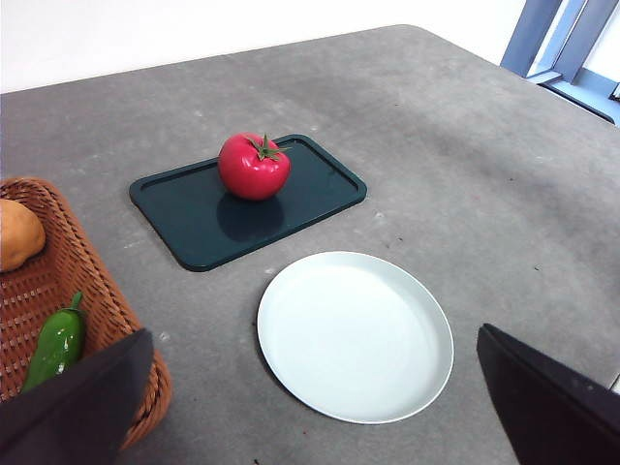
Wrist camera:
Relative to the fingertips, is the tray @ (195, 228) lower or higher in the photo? higher
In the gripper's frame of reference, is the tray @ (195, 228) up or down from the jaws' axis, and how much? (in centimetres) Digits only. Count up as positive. -9.8
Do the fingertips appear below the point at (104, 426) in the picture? no
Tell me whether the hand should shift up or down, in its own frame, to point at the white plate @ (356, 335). down
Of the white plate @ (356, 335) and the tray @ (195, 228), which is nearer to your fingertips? white plate
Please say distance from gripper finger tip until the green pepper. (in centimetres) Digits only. 29.8
